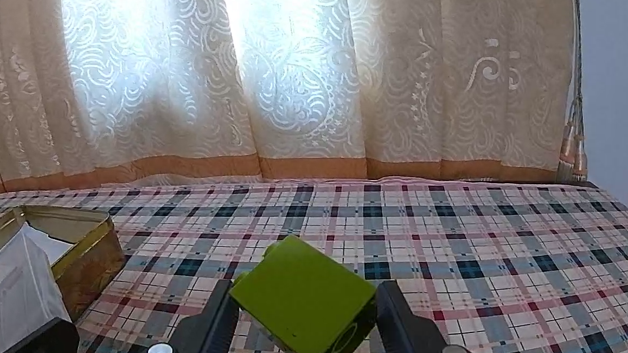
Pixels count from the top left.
(1) If someone accidentally deleted half the image and the part of the woven checked cloth at 525,274 survived, which half went, right or left?
Solution: left
(2) Pushing it toward the image centre, which direction does the woven checked cloth at 525,274 go: left or right?
Solution: left
